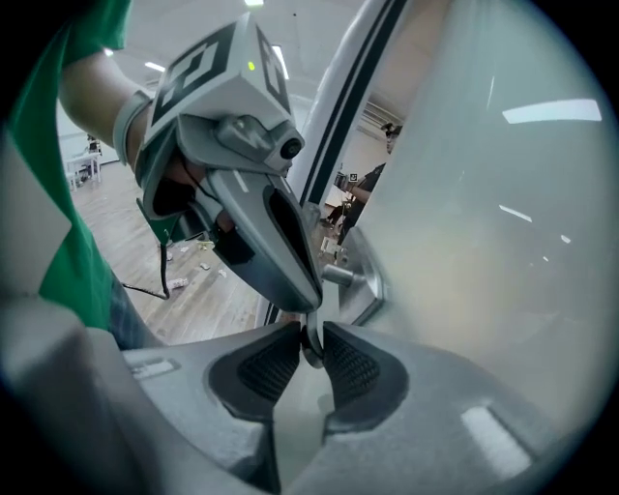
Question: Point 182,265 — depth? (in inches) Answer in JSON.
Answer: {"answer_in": 44.6}

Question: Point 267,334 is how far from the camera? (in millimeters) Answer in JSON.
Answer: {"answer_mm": 76}

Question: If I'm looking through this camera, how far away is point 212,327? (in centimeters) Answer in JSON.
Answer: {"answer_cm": 84.3}

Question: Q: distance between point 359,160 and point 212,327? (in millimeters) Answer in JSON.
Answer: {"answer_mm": 4918}

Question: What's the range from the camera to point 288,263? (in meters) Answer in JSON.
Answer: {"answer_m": 0.081}

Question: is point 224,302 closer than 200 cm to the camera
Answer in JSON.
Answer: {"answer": true}

